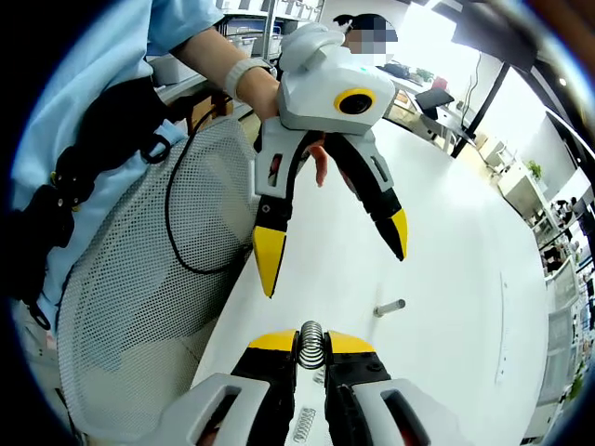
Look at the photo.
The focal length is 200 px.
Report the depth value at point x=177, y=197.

Approximately 18.1 cm.

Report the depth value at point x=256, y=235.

Approximately 13.4 cm.

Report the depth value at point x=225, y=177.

Approximately 22.6 cm.

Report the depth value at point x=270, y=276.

Approximately 14.8 cm.

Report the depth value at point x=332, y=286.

Approximately 26.1 cm.

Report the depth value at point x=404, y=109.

Approximately 273.5 cm.

